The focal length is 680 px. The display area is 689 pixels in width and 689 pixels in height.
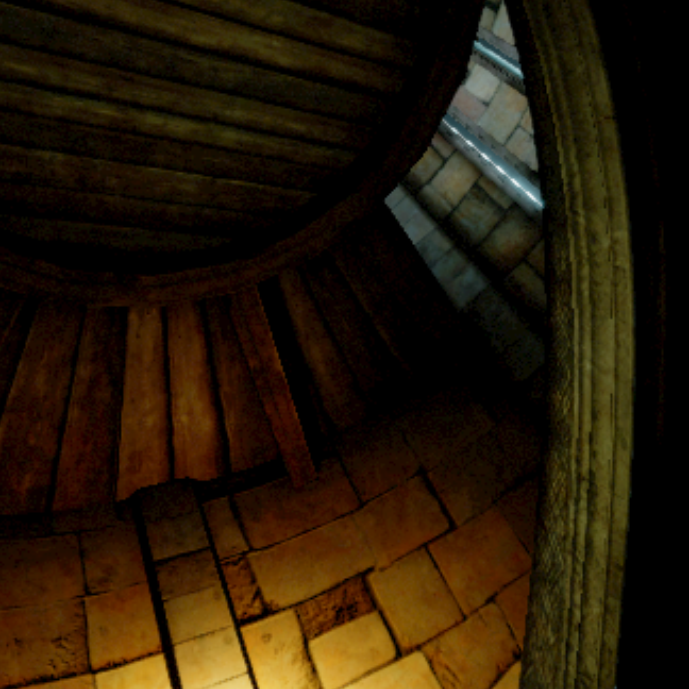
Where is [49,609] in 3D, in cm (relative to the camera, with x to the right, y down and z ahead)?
(-221, 199, 531)

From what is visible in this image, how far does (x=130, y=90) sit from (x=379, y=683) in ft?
14.5

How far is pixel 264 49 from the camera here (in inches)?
150

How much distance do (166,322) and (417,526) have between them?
9.07ft

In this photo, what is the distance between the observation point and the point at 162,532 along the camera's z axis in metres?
5.90

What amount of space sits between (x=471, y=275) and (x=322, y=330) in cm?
201

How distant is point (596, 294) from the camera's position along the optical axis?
10.8 feet

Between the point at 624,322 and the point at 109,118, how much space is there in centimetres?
291

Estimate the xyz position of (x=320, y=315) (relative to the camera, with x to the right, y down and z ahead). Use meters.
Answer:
(-0.20, -0.25, 5.69)

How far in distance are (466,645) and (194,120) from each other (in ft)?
13.9

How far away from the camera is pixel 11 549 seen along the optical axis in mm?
5562

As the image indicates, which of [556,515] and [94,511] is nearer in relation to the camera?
[556,515]

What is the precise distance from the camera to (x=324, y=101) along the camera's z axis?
4146 millimetres

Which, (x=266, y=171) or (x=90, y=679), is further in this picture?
(x=90, y=679)

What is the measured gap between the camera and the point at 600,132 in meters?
3.39

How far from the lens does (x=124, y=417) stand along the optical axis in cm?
558

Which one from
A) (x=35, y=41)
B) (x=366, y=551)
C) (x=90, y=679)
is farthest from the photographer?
(x=366, y=551)

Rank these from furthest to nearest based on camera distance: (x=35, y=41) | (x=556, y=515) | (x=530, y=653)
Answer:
(x=35, y=41) > (x=556, y=515) > (x=530, y=653)

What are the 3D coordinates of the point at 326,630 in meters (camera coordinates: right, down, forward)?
(-0.13, 2.26, 5.49)

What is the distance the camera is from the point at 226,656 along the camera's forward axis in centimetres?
518

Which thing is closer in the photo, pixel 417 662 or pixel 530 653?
pixel 530 653

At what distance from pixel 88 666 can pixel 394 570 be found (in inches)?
94.8

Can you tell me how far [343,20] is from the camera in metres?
3.87
